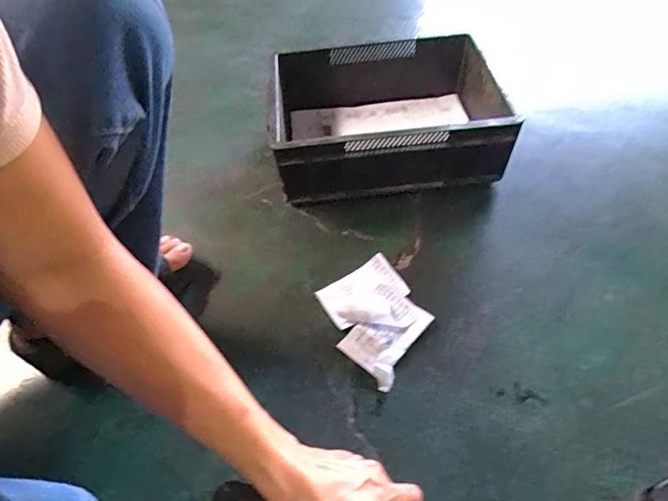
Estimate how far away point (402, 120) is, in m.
0.639
